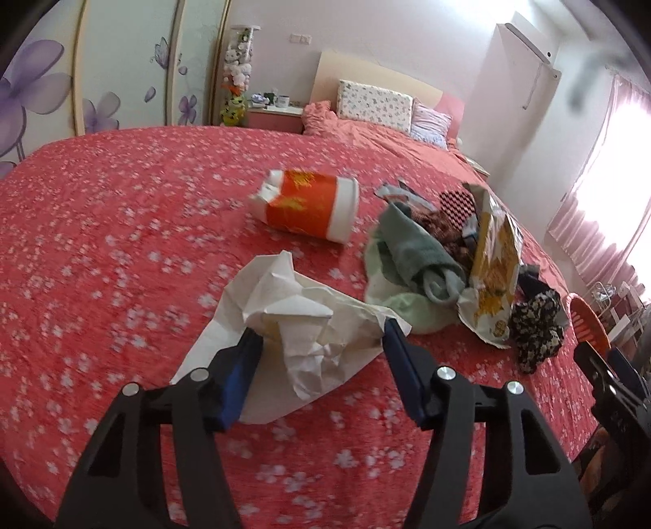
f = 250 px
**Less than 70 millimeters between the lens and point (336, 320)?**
no

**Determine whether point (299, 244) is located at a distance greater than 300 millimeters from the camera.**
no

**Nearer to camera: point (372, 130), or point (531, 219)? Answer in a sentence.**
Measured from the camera, the closer of point (372, 130) and point (531, 219) is point (372, 130).

